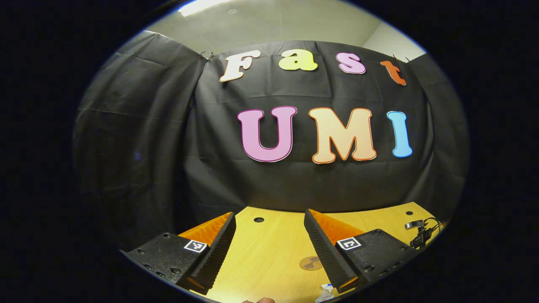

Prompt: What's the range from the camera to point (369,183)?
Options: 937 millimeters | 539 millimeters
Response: 539 millimeters

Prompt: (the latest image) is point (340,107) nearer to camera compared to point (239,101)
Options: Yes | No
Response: Yes

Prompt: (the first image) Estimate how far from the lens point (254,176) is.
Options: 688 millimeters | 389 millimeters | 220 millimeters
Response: 688 millimeters

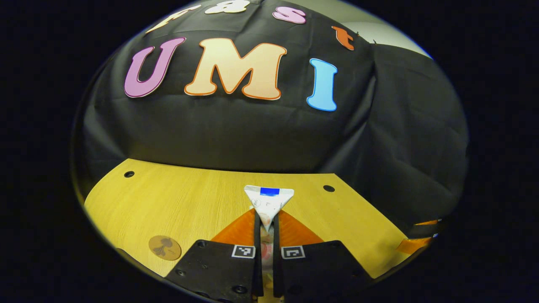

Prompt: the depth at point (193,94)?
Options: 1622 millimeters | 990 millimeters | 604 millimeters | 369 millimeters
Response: 369 millimeters

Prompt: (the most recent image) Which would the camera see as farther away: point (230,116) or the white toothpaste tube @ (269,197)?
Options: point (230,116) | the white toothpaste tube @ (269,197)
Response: point (230,116)

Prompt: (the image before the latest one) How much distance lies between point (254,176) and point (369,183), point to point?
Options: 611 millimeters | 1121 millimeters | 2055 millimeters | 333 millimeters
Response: 611 millimeters

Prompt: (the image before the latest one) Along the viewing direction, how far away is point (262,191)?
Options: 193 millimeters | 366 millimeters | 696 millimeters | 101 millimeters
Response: 696 millimeters

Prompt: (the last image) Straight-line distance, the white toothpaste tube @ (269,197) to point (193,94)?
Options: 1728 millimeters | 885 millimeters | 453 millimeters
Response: 453 millimeters

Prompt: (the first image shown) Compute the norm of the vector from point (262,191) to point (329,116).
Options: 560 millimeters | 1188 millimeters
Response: 560 millimeters

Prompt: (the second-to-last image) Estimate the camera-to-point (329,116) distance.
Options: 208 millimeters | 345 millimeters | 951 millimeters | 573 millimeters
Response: 573 millimeters

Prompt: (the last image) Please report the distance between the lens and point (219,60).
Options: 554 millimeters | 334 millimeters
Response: 334 millimeters

